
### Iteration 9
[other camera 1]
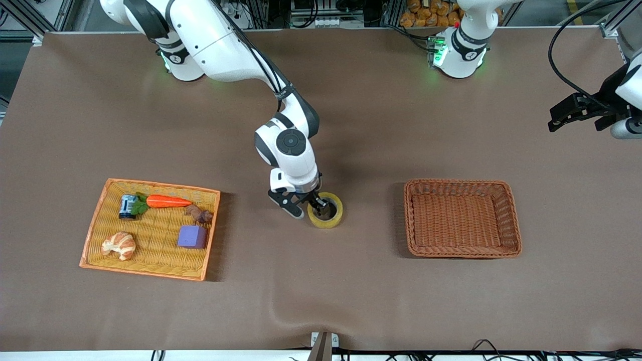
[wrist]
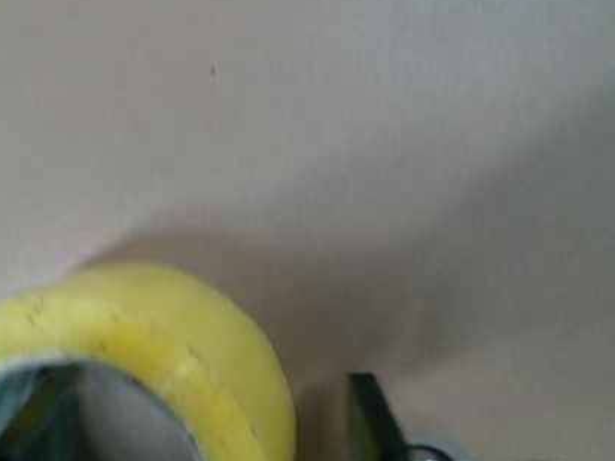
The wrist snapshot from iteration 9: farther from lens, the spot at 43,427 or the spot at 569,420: the spot at 569,420

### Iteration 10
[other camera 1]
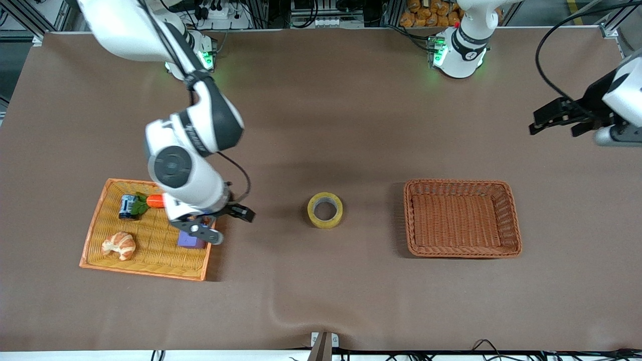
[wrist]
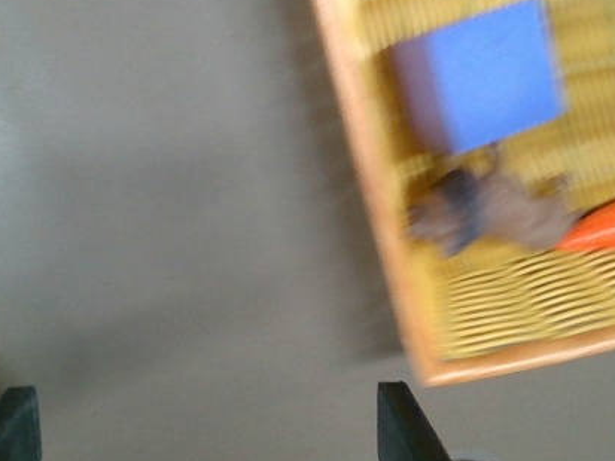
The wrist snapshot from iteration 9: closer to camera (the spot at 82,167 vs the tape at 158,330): the tape at 158,330
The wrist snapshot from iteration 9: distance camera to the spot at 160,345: 14.0 centimeters
